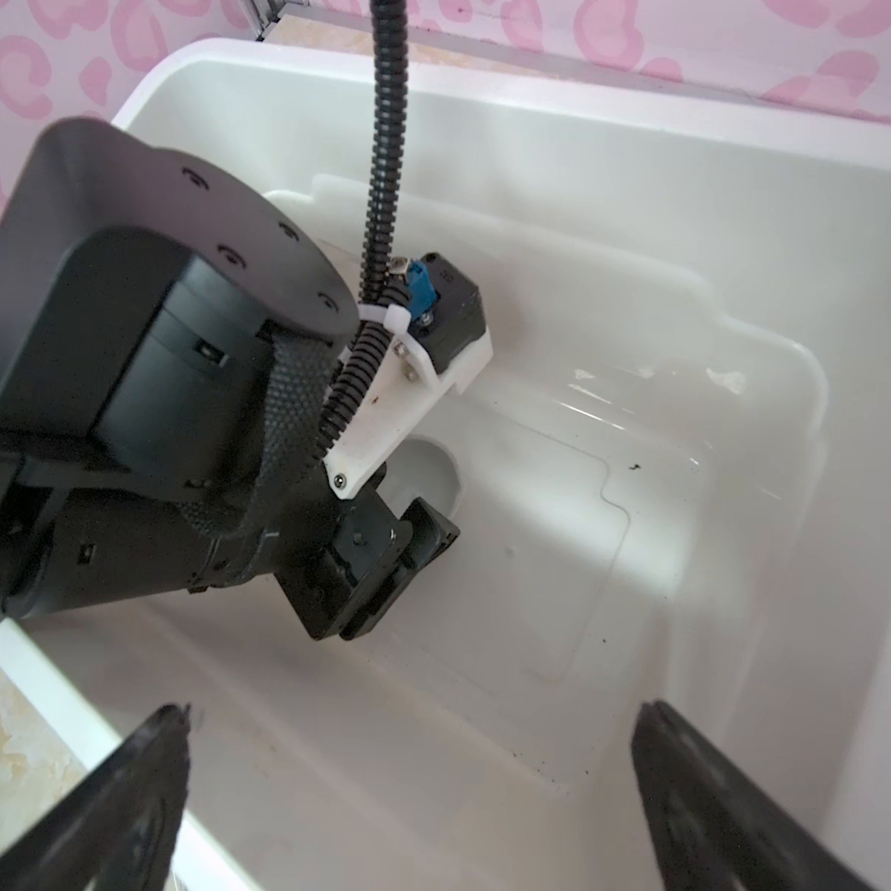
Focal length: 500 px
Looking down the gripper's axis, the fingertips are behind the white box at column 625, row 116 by 11.7 cm.
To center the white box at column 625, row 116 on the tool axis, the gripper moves 6.9 cm to the right and 10.3 cm up.
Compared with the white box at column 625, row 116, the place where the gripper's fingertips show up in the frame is lower.
